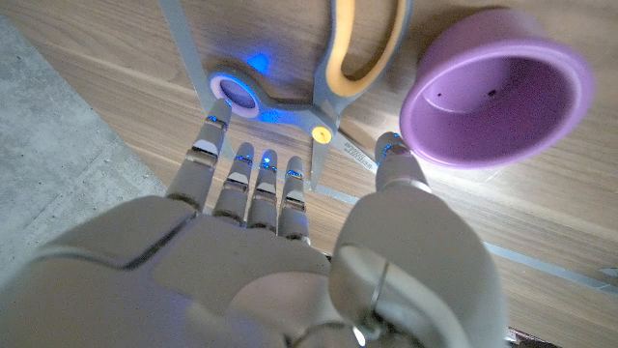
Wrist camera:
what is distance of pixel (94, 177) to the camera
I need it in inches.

Close to 13.7 in.

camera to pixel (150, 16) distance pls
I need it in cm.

Estimated at 15.8 cm.

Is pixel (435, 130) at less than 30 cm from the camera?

yep

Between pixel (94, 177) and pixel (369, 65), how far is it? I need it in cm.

roughly 44.2 cm

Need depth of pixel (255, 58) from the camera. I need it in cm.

About 15.6 cm from the camera.

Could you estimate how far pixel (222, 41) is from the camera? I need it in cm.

I'd estimate 15.5 cm.

